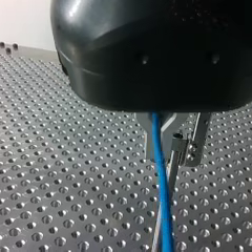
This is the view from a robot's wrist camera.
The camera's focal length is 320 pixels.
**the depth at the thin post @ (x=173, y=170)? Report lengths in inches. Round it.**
8 inches

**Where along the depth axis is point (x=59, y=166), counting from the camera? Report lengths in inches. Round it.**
14 inches

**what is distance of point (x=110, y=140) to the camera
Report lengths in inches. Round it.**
16 inches

